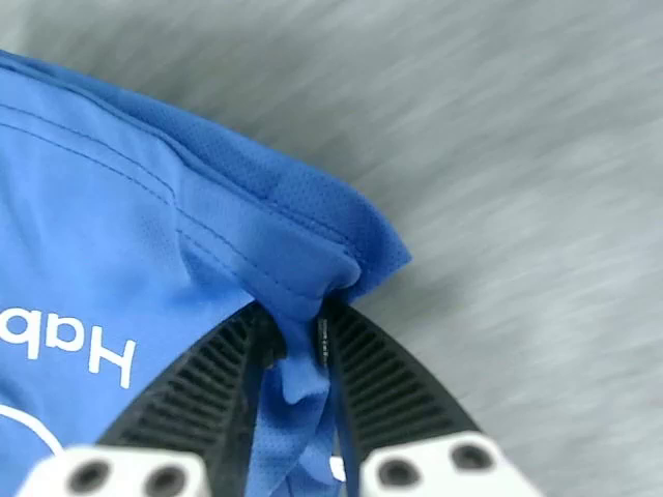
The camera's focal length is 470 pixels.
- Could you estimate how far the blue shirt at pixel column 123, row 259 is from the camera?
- about 154 millimeters
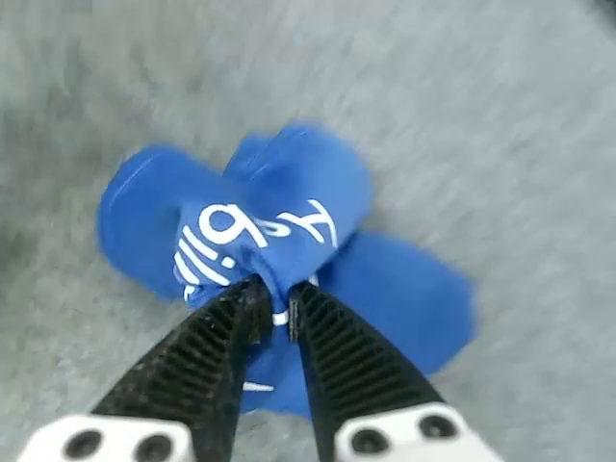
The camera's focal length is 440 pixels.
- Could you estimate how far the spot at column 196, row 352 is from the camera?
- about 97 millimeters
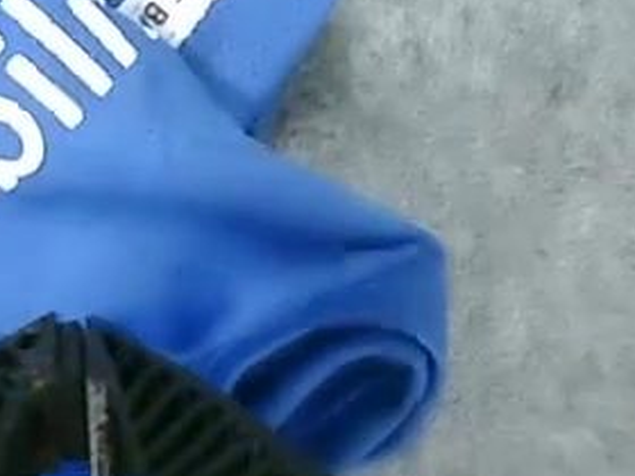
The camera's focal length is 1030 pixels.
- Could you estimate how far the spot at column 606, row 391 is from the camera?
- about 220 millimeters
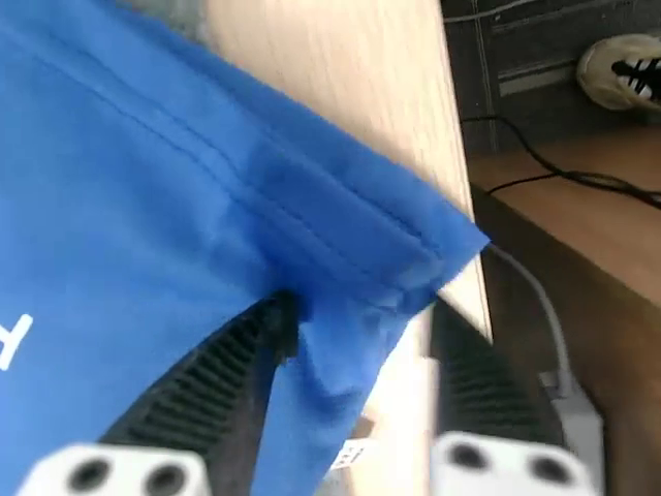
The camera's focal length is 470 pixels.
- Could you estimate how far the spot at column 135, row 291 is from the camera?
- about 150 millimeters
